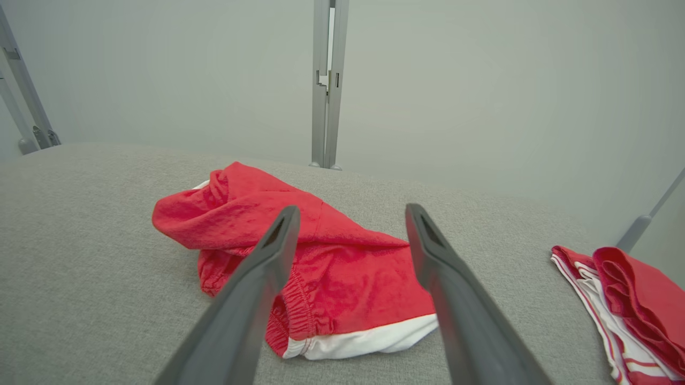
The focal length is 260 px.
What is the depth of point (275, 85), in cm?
72.7
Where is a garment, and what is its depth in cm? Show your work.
Pixel: (353, 309)
Opposite edges: (156, 204), (420, 338)
Size in the image = sqrt((420 - 156)**2 + (338 - 204)**2) = 296 px
Physical size ~ 24.2 cm
Depth = focal length * physical size / size in the image = 260 * 24.2 / 296 = 21.3 cm
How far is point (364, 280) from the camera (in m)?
0.235
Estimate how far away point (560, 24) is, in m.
0.567
